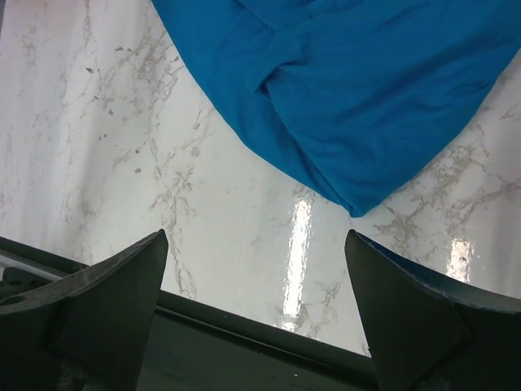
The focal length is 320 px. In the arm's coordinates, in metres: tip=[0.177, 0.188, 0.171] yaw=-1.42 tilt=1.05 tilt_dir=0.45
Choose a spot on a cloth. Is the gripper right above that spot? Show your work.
Cloth: pixel (348, 93)
Spot straight below the gripper: (337, 236)
Offset right in the image ≈ 0.023 m
Offset up in the image ≈ 0.116 m
Image right, in the arm's axes = (cos(yaw), sin(yaw)) = (cos(-1.42), sin(-1.42)) = (0.150, -0.989)
Image up, in the arm's axes = (-sin(yaw), cos(yaw)) = (0.989, 0.150)
Move = offset right × image right + offset up × image up = 0.023 × (0.150, -0.989) + 0.116 × (0.989, 0.150) = (0.118, -0.005) m
Target = tip + move = (0.177, 0.188) + (0.118, -0.005) = (0.295, 0.183) m
Length of the move = √(0.118² + (-0.005)²) = 0.118 m
Lined up (within 0.02 m)? 0.118 ≥ 0.02, so no
